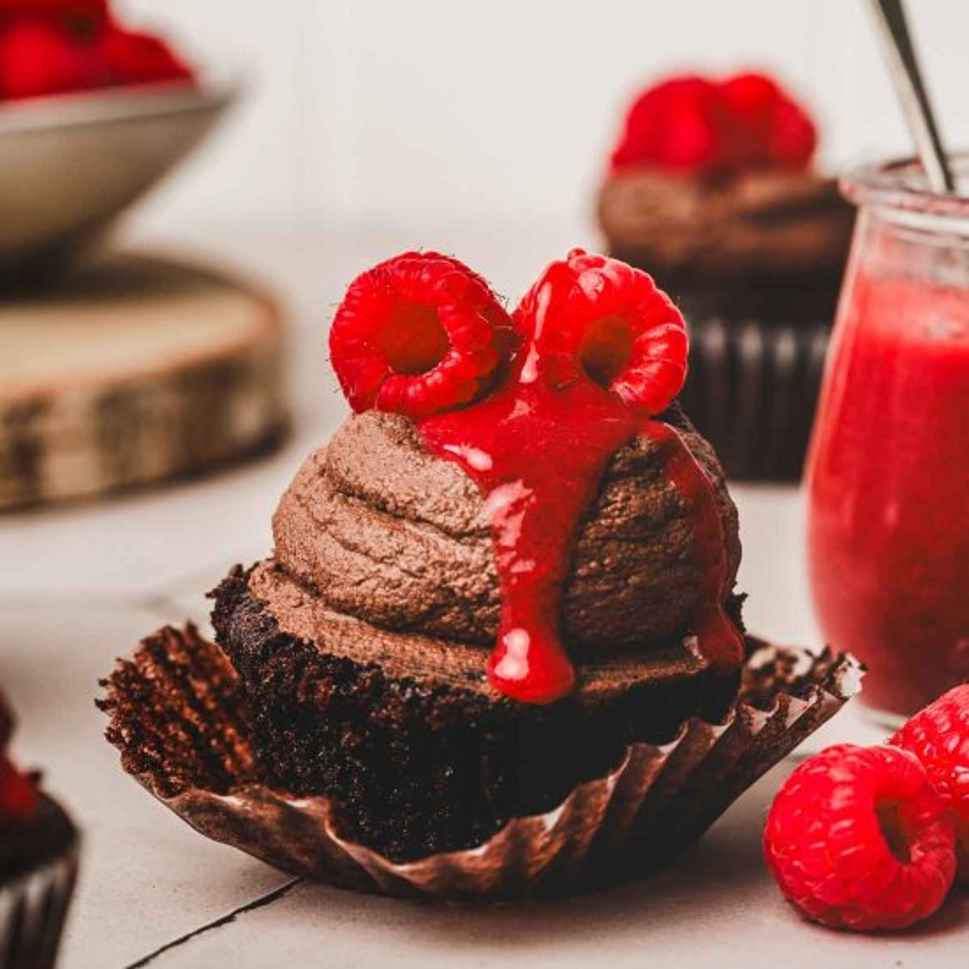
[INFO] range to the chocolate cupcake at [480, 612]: 333 mm.
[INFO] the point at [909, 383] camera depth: 394 mm.
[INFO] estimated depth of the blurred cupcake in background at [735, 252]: 511 mm.
